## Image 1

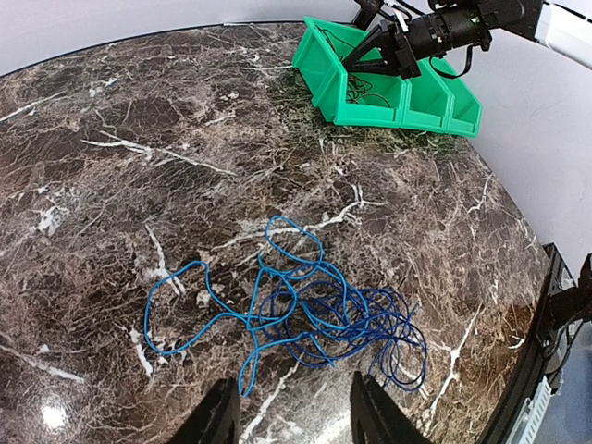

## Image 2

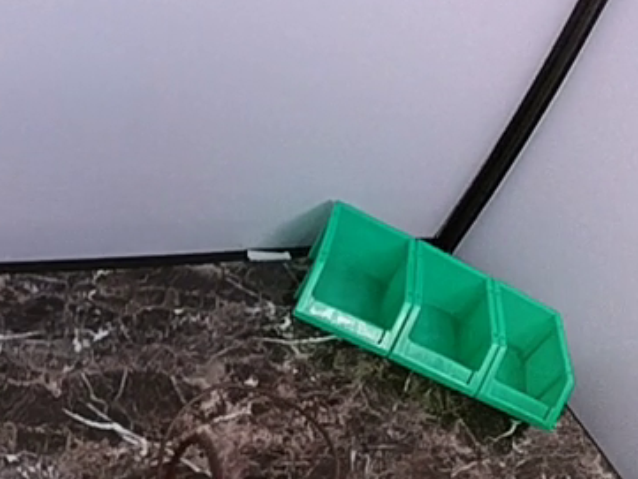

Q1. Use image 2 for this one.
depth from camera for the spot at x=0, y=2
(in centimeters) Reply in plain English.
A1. Roughly 41 cm.

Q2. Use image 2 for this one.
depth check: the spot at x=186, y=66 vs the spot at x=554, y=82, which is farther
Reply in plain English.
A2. The spot at x=554, y=82 is further away.

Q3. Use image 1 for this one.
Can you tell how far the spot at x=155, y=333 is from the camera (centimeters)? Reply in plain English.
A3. Looks like 23 cm.

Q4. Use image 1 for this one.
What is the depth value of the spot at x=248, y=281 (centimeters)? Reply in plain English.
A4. Looks like 28 cm.

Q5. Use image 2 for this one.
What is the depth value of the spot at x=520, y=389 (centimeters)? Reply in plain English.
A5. The camera is 78 cm from the spot at x=520, y=389.

